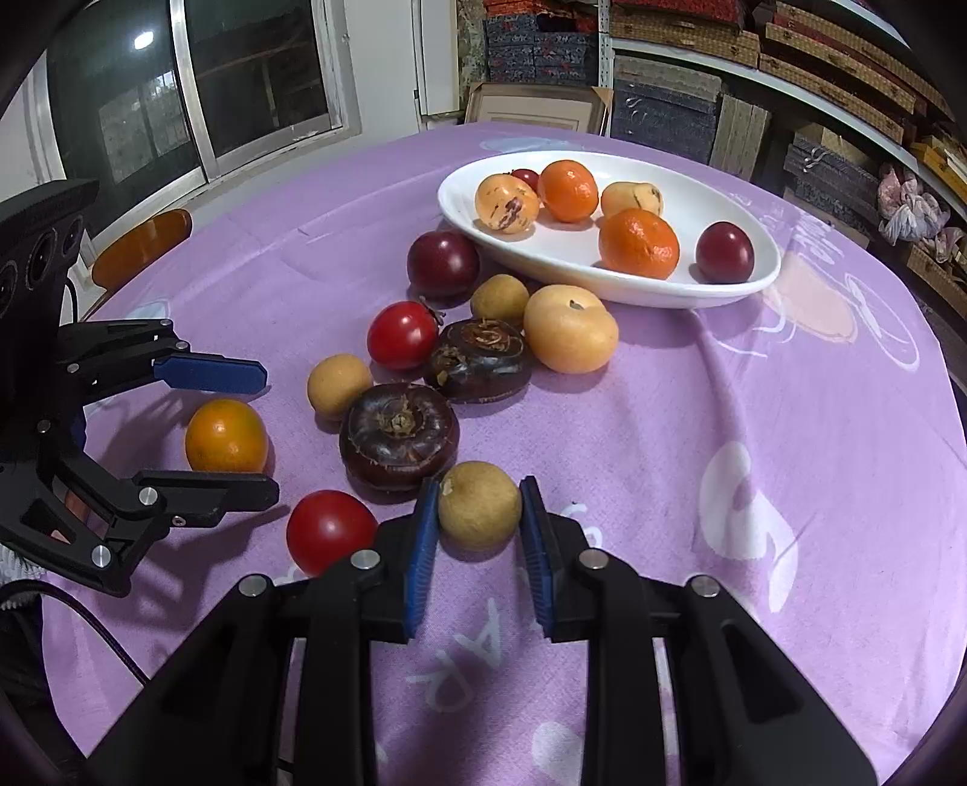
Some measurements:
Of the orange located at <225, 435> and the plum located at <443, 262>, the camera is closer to the orange.
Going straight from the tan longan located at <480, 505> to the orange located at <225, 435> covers 10 cm.
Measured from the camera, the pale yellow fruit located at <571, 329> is 15 cm away.
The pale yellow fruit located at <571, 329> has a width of 4 cm.
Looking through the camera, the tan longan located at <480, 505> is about 11 cm away.
